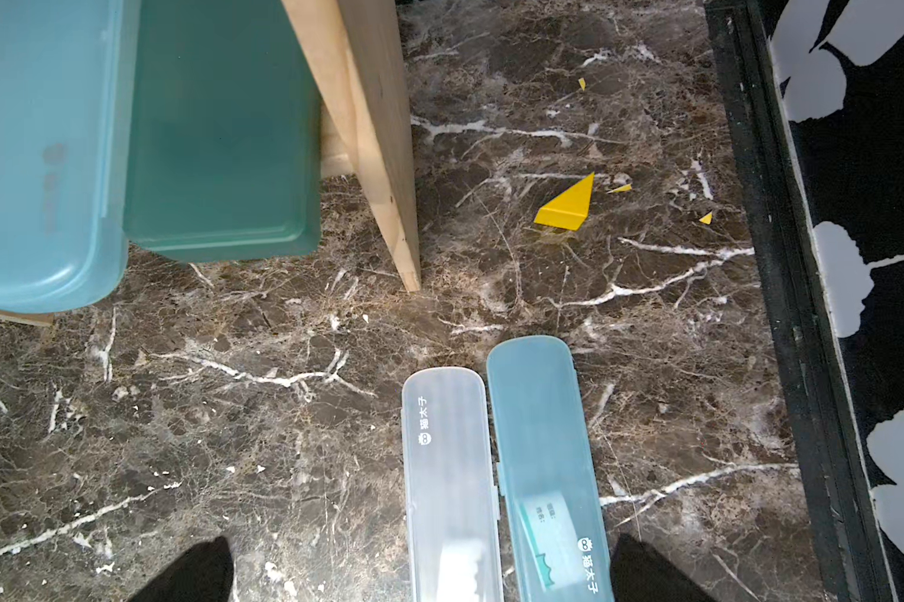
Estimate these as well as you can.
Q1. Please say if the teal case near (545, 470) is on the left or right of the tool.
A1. right

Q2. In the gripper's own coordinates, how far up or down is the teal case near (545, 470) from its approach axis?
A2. down: 15.7 centimetres

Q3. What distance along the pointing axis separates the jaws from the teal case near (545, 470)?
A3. 18.7 centimetres

